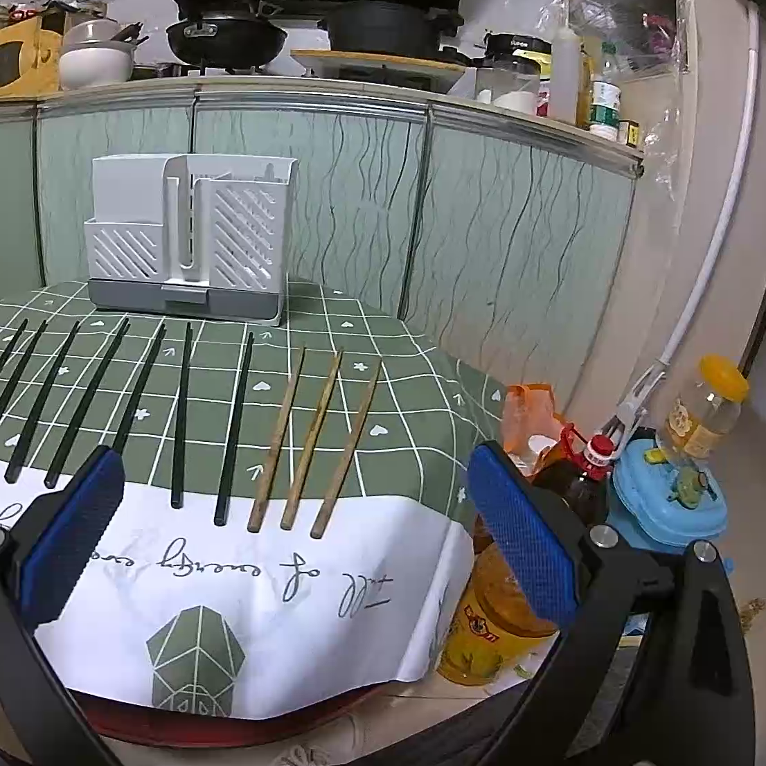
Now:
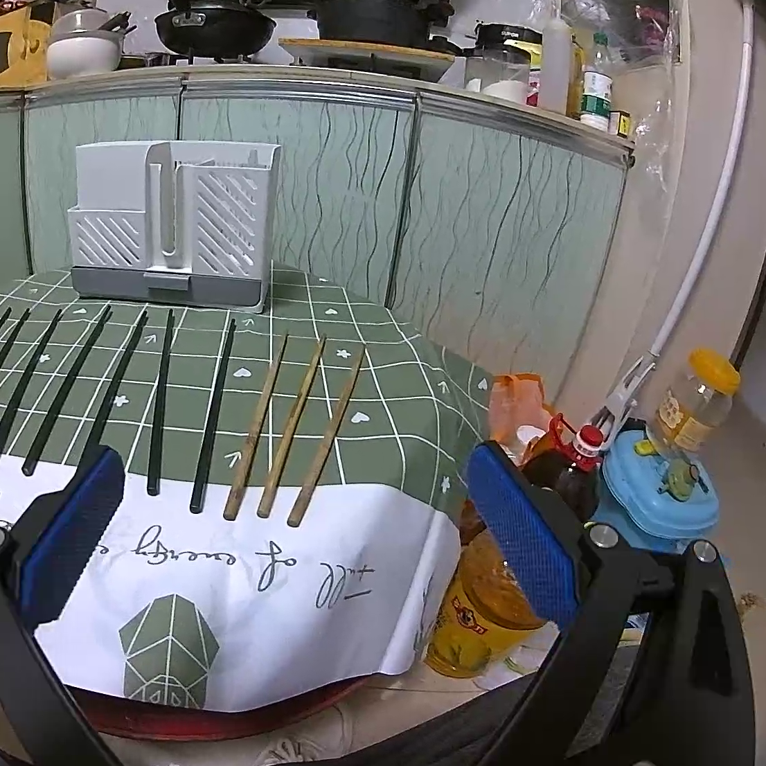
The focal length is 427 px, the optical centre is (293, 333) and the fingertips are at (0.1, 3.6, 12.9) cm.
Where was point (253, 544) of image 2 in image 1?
[277, 555]
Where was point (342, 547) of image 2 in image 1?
[364, 558]
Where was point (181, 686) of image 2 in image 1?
[209, 695]
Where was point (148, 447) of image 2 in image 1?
[171, 461]
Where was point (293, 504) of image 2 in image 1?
[315, 517]
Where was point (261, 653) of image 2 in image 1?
[285, 662]
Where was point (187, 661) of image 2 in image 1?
[214, 671]
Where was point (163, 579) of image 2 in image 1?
[189, 590]
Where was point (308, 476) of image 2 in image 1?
[329, 488]
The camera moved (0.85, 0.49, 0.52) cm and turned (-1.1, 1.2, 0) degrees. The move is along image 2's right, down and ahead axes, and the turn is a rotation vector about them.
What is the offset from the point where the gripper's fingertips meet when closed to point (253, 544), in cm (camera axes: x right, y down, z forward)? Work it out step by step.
Same point in image 1: (277, 555)
Lens distortion: too large to triangulate
Estimated depth ~ 22.0 cm
Right of the camera ~ -2.3 cm
Down from the camera ~ 11.9 cm
From the fingertips = (right, down, depth) - fingertips = (-2.3, 11.9, 22.0) - (0.1, 3.6, 12.9) = (-2.4, 8.3, 9.1) cm
Between the fingers? no
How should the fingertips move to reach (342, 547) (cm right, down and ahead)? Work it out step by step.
Same point in image 1: (364, 558)
Lens distortion: too large to triangulate
Estimated depth ~ 22.8 cm
Right of the camera ~ 2.9 cm
Down from the camera ~ 12.6 cm
From the fingertips = (right, down, depth) - fingertips = (2.9, 12.6, 22.8) - (0.1, 3.6, 12.9) = (2.8, 9.0, 9.9) cm
Between the fingers? no
